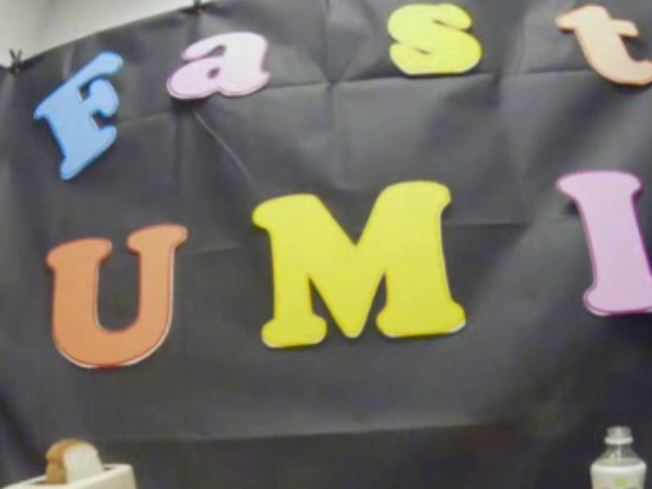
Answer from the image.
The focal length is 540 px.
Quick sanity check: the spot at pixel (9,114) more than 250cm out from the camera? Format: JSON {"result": false}
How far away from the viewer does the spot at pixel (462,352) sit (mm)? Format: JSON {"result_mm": 864}
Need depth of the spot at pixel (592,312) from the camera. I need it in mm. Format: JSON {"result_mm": 848}
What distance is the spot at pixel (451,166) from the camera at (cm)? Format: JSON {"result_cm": 99.2}
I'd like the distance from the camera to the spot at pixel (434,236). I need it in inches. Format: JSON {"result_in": 37.3}
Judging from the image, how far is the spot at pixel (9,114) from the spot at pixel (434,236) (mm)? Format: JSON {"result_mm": 1145}
